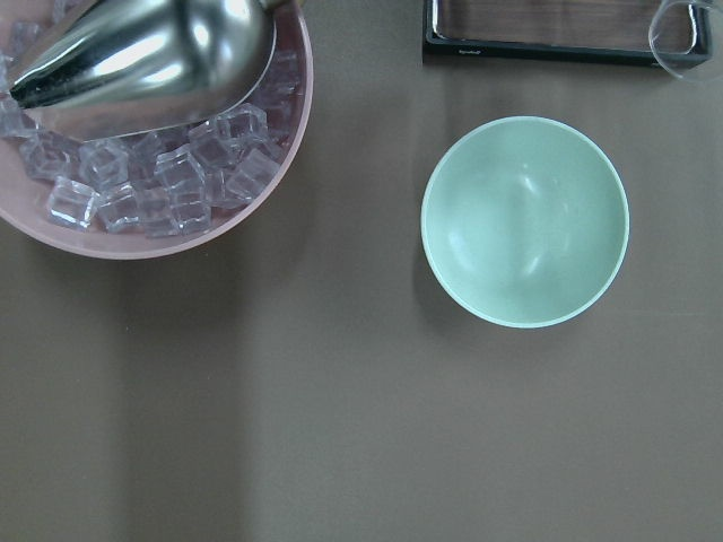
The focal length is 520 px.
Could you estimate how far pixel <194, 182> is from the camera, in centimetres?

31.7 centimetres.

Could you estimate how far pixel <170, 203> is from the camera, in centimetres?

32.0 centimetres.

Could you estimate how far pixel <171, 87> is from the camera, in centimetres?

28.0 centimetres.

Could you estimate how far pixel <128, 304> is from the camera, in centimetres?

36.9 centimetres.

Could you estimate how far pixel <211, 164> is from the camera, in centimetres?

31.4 centimetres.

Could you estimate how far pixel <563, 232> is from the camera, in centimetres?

37.2 centimetres.

